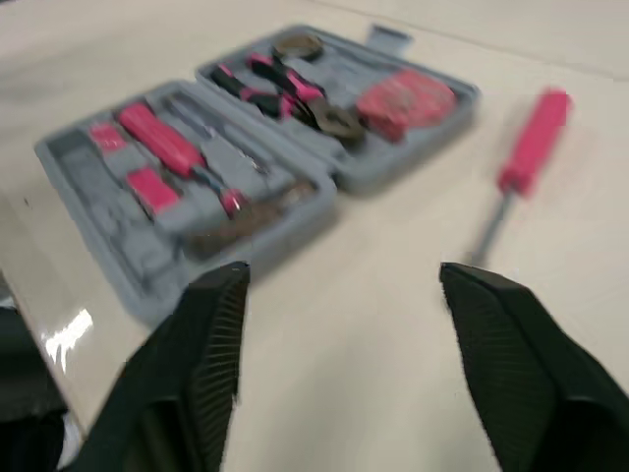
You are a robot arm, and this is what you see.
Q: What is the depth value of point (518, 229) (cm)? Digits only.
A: 19.1
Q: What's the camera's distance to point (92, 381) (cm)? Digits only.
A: 16.8
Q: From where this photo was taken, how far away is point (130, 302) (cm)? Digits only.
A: 17.7
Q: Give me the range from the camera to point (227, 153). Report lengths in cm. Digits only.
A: 25.0
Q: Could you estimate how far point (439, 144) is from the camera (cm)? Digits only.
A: 24.1
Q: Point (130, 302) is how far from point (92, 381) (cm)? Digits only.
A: 3.7
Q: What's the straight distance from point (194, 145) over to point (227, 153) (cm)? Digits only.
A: 2.9
